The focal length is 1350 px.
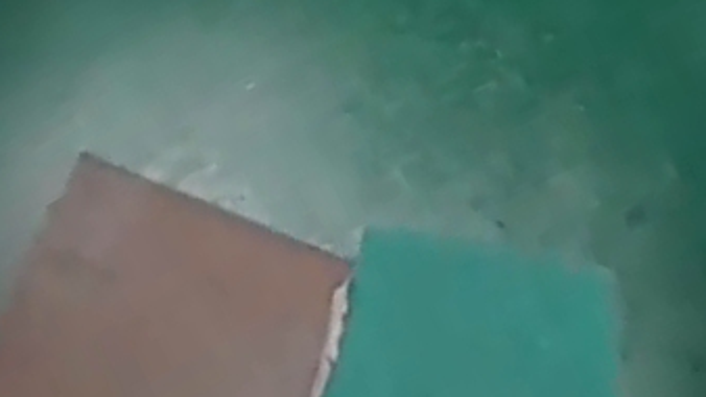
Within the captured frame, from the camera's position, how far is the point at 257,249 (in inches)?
13.17

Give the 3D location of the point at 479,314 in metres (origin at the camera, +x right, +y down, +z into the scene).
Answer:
(0.033, 0.031, 0.362)

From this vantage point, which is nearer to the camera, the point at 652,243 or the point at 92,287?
the point at 92,287

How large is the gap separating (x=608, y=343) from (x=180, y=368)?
11.4 cm

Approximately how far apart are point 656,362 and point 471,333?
0.049m

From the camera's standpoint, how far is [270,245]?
1.099 feet

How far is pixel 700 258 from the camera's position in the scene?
372 mm

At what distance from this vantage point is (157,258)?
0.335 metres

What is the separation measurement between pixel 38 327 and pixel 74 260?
19 millimetres

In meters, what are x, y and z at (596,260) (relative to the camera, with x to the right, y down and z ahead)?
(0.065, 0.016, 0.367)

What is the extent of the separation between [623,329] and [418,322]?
2.12 inches

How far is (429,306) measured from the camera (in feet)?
1.186

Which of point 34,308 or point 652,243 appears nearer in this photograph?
point 34,308

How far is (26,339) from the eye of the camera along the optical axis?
12.99 inches

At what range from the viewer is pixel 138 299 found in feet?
1.092

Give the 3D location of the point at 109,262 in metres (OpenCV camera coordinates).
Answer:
(-0.061, 0.016, 0.334)

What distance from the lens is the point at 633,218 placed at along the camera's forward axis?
1.224ft

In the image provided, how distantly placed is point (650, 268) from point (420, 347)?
0.066 metres

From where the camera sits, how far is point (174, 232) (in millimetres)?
336

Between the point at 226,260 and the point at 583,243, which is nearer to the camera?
the point at 226,260
